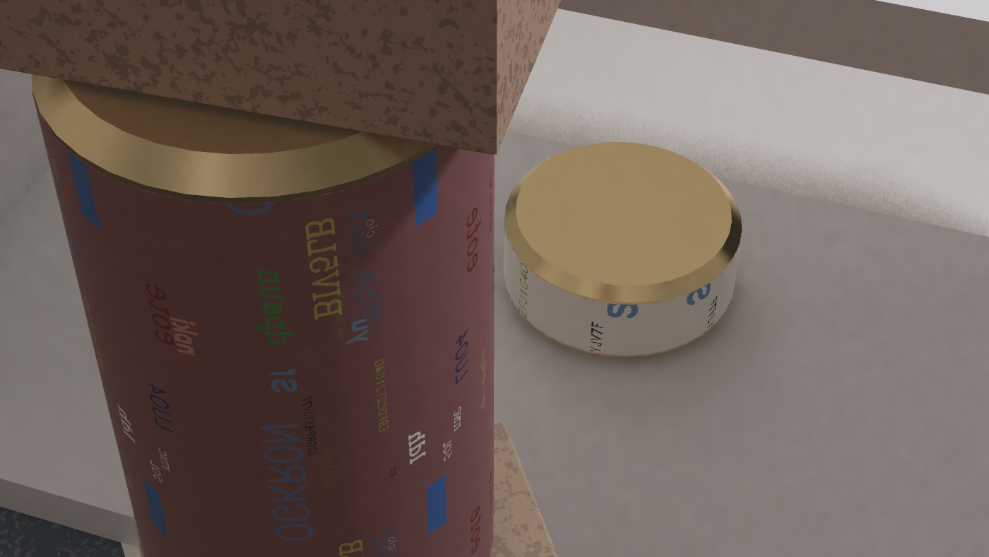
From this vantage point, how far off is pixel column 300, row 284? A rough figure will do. about 23cm
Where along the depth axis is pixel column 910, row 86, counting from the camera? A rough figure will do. about 73cm
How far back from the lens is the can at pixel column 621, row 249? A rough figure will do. about 58cm
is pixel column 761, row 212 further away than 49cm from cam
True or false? true
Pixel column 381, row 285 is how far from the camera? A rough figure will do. about 23cm
